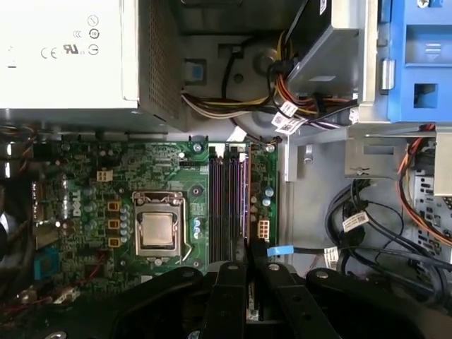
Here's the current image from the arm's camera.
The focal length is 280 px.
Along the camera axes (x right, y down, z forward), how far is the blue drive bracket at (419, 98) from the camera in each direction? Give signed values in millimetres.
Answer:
(88, -34, 125)
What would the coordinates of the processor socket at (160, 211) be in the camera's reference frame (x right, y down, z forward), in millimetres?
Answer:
(-65, 39, 278)
